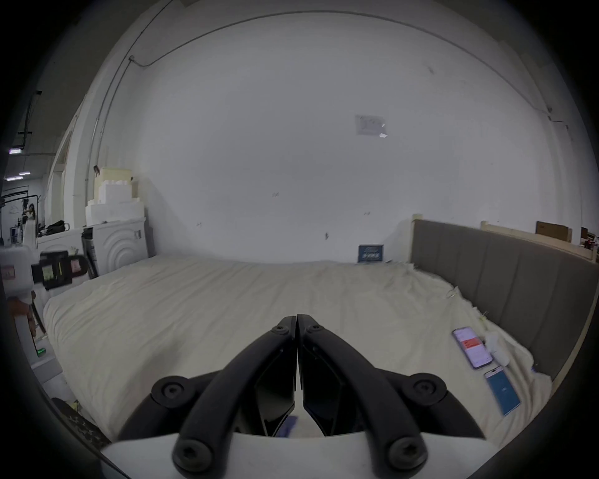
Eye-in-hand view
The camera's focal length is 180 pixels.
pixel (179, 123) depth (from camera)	112.5 cm
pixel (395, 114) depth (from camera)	96.1 cm
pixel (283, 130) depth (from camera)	107.6 cm
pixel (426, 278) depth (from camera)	70.8 cm
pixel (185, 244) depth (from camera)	130.4 cm
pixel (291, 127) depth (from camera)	106.7 cm
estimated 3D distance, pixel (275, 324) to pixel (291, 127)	118.4 cm
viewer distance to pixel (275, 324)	50.7 cm
